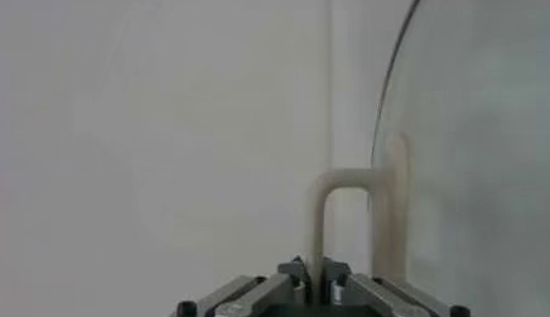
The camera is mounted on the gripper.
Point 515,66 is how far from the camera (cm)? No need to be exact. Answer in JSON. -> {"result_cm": 20}
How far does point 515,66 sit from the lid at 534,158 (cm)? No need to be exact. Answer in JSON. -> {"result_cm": 5}
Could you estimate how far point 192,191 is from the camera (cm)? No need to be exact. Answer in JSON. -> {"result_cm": 57}
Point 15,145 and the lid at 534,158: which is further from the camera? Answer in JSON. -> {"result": "point 15,145"}
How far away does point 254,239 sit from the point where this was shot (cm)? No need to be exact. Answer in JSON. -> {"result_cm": 58}
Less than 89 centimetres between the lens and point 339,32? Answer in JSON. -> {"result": true}
